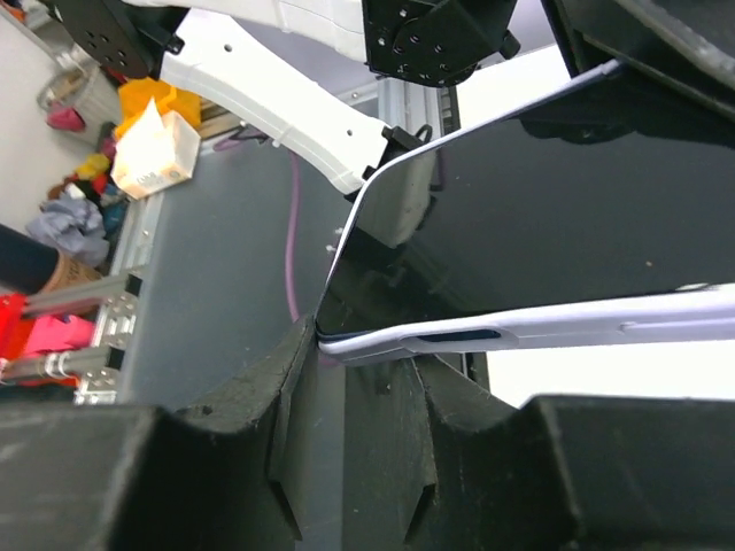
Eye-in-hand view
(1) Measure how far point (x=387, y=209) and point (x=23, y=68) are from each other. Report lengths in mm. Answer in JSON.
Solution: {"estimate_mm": 2884}
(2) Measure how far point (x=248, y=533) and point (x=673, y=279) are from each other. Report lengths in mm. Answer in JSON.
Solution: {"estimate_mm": 76}
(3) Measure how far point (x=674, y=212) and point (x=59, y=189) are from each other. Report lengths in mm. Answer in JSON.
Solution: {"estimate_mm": 2677}
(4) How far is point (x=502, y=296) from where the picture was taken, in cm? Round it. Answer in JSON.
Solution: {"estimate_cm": 9}
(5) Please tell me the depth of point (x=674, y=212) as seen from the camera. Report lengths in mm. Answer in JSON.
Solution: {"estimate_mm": 80}
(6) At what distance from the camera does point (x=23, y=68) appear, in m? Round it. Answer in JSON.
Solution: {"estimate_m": 2.24}
